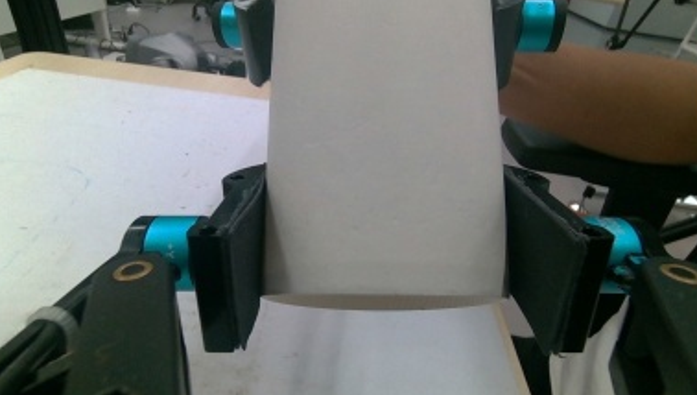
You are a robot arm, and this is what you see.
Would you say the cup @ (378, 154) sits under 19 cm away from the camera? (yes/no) yes
